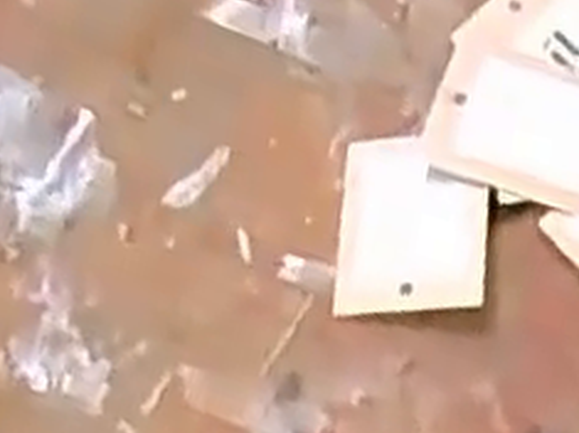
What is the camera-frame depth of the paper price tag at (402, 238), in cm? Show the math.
Opposite edges: (411, 136), (411, 314)
Physical size parallel to the image plane ≈ 4.6 cm
Apparent size = 314 - 136 = 178 px
Focal length ≈ 1590 px
Distance = focal length * physical size / apparent size = 1590 * 4.6 / 178 = 41.1 cm
